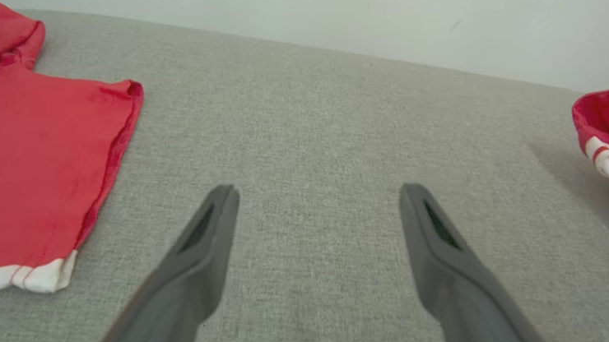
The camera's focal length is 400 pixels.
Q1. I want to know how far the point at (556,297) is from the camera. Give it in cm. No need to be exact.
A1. 20 centimeters

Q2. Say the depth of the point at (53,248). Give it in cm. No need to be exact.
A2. 17 centimeters

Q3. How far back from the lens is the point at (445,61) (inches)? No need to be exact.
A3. 26 inches

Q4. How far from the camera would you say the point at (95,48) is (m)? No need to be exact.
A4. 0.33 meters

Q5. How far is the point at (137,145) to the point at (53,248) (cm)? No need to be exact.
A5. 8 centimeters

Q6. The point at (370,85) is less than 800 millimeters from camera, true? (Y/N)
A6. Y

